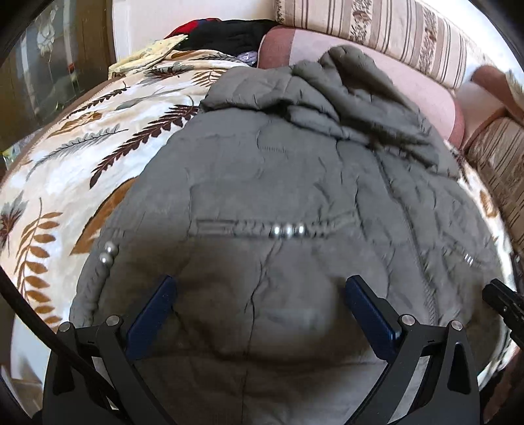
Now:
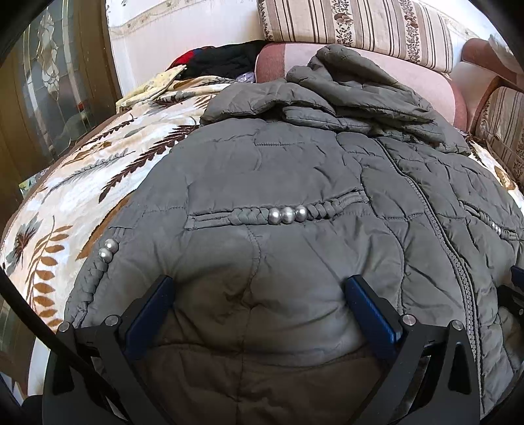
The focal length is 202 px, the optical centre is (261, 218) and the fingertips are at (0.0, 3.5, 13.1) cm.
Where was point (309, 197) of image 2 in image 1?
[307, 215]
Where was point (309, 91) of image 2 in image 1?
[317, 93]
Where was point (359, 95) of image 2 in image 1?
[367, 110]
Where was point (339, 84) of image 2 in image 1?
[349, 93]
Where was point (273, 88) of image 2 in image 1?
[281, 83]
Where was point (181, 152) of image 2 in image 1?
[182, 145]
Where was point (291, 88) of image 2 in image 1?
[300, 88]
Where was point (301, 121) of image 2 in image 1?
[305, 124]
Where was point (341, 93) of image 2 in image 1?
[350, 105]
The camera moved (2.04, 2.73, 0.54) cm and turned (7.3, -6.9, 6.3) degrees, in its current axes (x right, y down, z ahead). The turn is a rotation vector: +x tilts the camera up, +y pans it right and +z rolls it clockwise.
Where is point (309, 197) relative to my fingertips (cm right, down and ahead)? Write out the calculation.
Match in image 1: (307, 215)
Lens distortion: small
Without the rotation = (307, 215) rotated by (-7.3, 6.9, -6.3) degrees = (335, 235)
Disparity in y = 235 - 197 = 38 px
Pixels from centre = 235 - 218 = 17 px
Depth = (focal length · move down - pixels from centre · move ahead) / disparity = (202 · 2.73 - 17 · 0.54) / 38 = (551.46 - 9.18) / 38 = 542.28 / 38 = 14.3 cm
Right of the camera = (x - centre x) · depth / focal length = (309 - 261) · 14.3 / 202 = 3.4 cm
Down from the camera = (y - centre y) · depth / focal length = (197 - 218) · 14.3 / 202 = -1.5 cm
Offset = (right, down, depth) - fingertips = (3.4, -1.5, 14.3) - (0.0, 3.5, 13.1) = (3.4, -5.0, 1.2) cm
Is that point where the fingertips would close? no
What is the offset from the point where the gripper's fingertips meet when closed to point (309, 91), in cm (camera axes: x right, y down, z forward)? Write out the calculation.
Match in image 1: (317, 93)
Lens distortion: noticeable, but triangulation still works here
Without the rotation = (317, 93) rotated by (-7.3, 6.9, -6.3) degrees = (327, 116)
Disparity in y = 116 - 91 = 25 px
Pixels from centre = 116 - 218 = -102 px
Depth = (focal length · move down - pixels from centre · move ahead) / disparity = (202 · 2.73 - (-102) · 0.54) / 25 = (551.46 - (-55.08)) / 25 = 606.54 / 25 = 24.3 cm
Right of the camera ≈ 7.0 cm
Down from the camera ≈ -18.3 cm
Offset = (right, down, depth) - fingertips = (7.0, -18.3, 24.3) - (0.0, 3.5, 13.1) = (7.0, -21.8, 11.2) cm
Is that point where the fingertips would close? no
